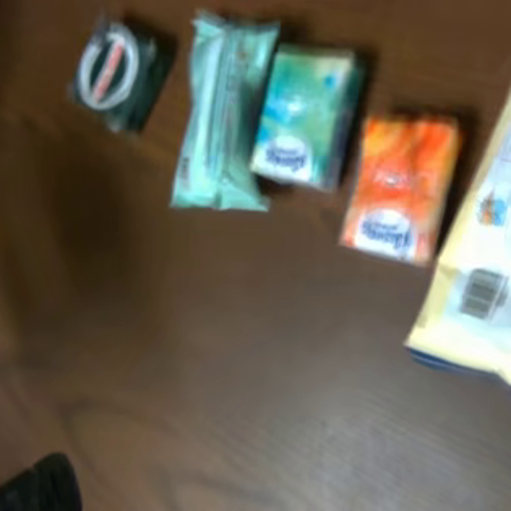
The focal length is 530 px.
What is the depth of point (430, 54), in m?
0.303
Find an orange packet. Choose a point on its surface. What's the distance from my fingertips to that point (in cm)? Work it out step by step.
Where the fingertips would meet: pixel (300, 482), depth ~ 9.5 cm
Orange packet: pixel (409, 146), depth ~ 27.9 cm
Ahead = object depth - fingertip depth = 27.9 - 9.5 = 18.4 cm
Right of the fingertips ~ 5.7 cm
Down from the fingertips ~ -11.0 cm
Distance = sqrt(ahead**2 + right**2 + down**2) = sqrt(18.4**2 + 5.7**2 + (-11.0)**2) = 22.2 cm
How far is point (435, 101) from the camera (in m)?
0.302
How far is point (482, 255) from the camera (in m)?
0.265
